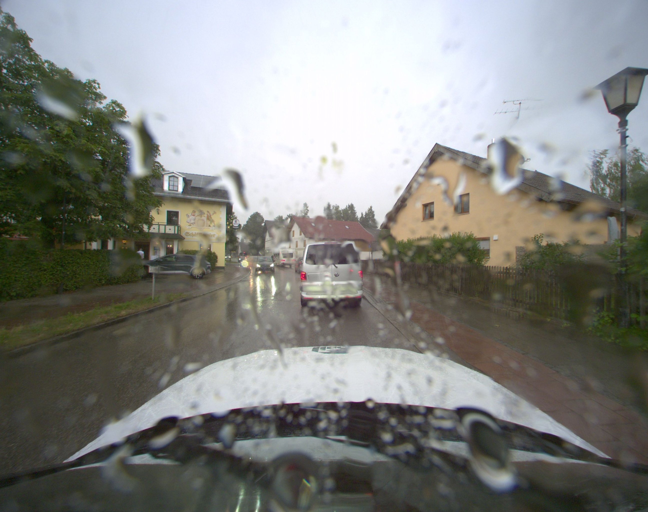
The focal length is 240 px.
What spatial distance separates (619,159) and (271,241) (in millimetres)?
70800

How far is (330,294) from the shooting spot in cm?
671

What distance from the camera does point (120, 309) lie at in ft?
22.3

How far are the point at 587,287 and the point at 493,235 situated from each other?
9466 mm

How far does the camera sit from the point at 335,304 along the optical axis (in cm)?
666

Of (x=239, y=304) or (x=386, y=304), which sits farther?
(x=239, y=304)

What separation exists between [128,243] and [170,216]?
400 cm

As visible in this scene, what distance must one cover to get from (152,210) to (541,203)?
58.6ft

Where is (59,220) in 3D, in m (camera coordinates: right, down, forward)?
(-11.23, -1.42, 10.11)

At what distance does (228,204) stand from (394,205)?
53.4ft

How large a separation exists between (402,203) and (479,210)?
19.7ft

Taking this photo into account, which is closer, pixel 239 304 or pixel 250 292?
pixel 239 304

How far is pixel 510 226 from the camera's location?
12119 millimetres

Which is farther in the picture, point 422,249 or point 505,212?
point 505,212

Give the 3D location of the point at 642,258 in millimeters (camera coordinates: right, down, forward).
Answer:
(4623, 61, 3574)

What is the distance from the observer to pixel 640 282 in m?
3.68

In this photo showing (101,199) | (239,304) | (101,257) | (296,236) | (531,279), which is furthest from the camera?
(296,236)

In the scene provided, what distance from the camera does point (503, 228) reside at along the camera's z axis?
1243 cm

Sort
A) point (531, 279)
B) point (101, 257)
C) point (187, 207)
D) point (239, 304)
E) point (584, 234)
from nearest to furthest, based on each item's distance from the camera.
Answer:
point (531, 279)
point (239, 304)
point (101, 257)
point (584, 234)
point (187, 207)

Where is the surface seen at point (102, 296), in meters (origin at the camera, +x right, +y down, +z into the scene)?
(-8.33, 1.52, 8.92)

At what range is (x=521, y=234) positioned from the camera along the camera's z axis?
38.3 feet

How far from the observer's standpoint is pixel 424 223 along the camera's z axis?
17212 millimetres

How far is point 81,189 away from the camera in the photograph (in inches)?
321
